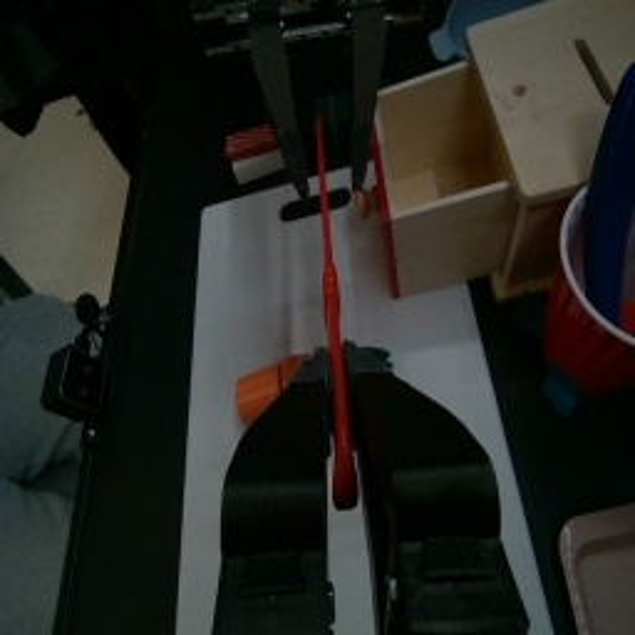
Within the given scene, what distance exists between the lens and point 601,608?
248 mm

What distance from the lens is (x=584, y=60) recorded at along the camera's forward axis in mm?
313

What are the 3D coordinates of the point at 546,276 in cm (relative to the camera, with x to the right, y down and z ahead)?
(20.2, -2.8, 33.9)

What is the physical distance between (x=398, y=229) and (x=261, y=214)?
213 mm

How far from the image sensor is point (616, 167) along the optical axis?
0.757 feet

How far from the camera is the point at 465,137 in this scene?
0.404m

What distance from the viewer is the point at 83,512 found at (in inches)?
14.25

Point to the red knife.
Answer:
(333, 298)

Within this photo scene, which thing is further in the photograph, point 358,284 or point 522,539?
point 358,284

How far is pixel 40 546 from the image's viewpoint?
469 mm

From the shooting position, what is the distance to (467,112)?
1.265 ft

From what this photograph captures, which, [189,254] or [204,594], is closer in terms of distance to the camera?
[204,594]

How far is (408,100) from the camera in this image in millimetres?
374

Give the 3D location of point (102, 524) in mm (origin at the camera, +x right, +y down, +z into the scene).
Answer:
(-196, 141, 352)

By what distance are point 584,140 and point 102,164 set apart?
1.956 metres

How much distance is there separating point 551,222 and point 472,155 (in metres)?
0.151

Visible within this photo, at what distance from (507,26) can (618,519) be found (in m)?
0.310
